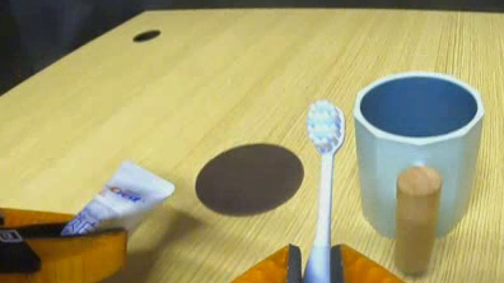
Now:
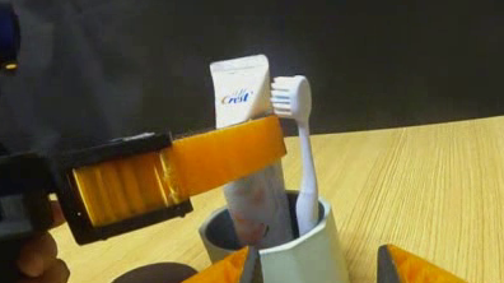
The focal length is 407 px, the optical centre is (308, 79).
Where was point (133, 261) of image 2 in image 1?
[224, 140]
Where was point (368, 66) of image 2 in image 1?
out of view
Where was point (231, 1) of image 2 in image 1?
out of view
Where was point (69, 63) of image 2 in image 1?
out of view
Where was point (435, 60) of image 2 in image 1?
out of view
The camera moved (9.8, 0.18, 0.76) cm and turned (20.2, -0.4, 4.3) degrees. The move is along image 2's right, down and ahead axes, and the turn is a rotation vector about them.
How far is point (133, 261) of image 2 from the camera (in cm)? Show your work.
Match in image 1: (224, 140)
Lens distortion: too large to triangulate
Depth by eye ≈ 32.2 cm
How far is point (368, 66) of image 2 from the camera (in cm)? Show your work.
Match in image 1: out of view, so can't triangulate
Depth by eye ≈ 56.6 cm
